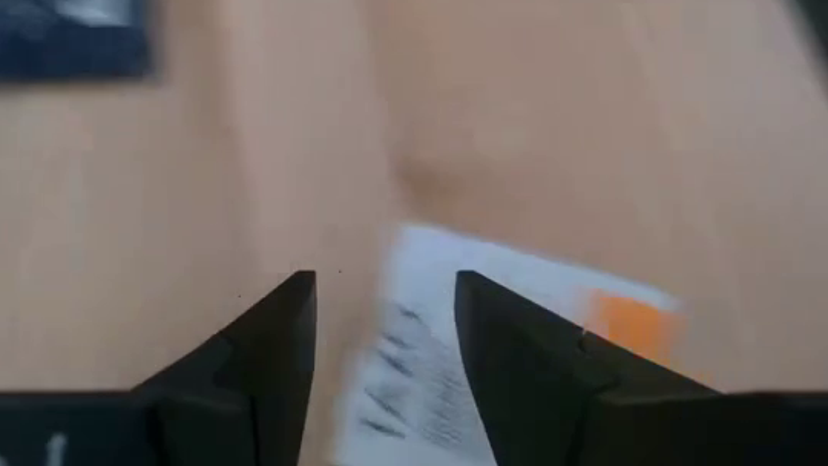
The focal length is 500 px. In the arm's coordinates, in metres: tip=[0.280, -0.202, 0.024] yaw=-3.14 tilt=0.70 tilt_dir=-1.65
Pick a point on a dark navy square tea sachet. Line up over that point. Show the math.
Dark navy square tea sachet: pixel (29, 13)
Going straight down, the gripper lands at: (373, 314)
Error right in the image ≈ -0.103 m
Error up in the image ≈ 0.086 m
Image right, in the arm's axes = (cos(yaw), sin(yaw)) = (cos(-3.14), sin(-3.14)) = (-1.000, -0.002)
Image up, in the arm's axes = (-sin(yaw), cos(yaw)) = (0.002, -1.000)
Move = error right * image right + error up * image up = -0.103 * (-1.000, -0.002) + 0.086 * (0.002, -1.000) = (0.103, -0.086) m
Goal = tip + move = (0.280, -0.202) + (0.103, -0.086) = (0.383, -0.288) m
Length of the move = sqrt(0.103^2 + (-0.086)^2) = 0.134 m
Lined up to begin with (within 0.02 m)? 0.134 >= 0.02, so no
